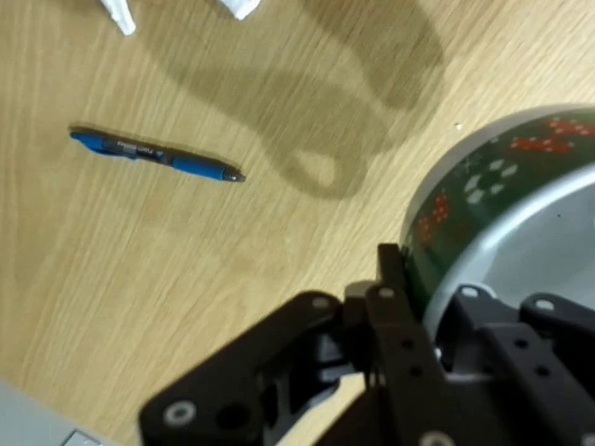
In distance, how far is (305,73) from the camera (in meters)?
0.286

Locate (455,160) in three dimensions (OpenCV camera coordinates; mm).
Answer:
(52, -21, 146)

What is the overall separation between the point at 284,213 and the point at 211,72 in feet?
0.358

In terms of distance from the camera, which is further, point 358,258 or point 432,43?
point 358,258

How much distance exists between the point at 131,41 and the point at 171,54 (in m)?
0.029

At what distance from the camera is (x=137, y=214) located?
380mm

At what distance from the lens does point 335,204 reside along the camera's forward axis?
32.3 centimetres

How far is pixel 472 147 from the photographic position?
14.4 cm

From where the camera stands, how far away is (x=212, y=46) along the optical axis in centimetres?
29.5

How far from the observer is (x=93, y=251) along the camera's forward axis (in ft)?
1.360

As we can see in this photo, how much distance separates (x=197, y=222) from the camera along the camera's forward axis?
0.366 metres

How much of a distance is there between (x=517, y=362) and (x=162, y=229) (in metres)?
0.330

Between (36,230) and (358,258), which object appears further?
(36,230)

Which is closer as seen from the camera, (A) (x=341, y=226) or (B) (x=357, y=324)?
(B) (x=357, y=324)

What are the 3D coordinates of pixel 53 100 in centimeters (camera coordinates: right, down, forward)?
(-18.2, -9.2, 35.0)

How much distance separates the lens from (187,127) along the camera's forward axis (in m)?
0.328

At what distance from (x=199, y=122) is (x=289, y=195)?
81mm
